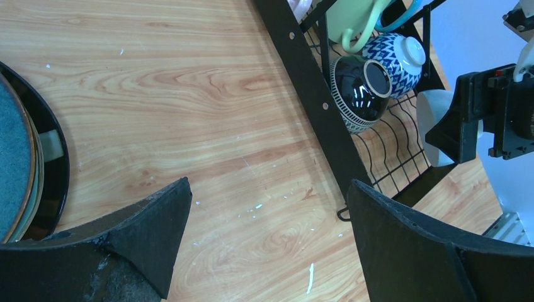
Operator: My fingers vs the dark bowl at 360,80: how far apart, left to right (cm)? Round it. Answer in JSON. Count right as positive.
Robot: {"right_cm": 11}
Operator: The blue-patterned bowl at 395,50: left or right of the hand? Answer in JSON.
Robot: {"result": "right"}
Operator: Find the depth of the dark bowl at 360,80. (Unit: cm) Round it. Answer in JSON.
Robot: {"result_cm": 33}
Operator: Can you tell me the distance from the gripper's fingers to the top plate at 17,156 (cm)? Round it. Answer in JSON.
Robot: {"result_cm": 17}
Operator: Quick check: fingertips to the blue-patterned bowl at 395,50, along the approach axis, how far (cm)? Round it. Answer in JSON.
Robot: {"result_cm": 31}
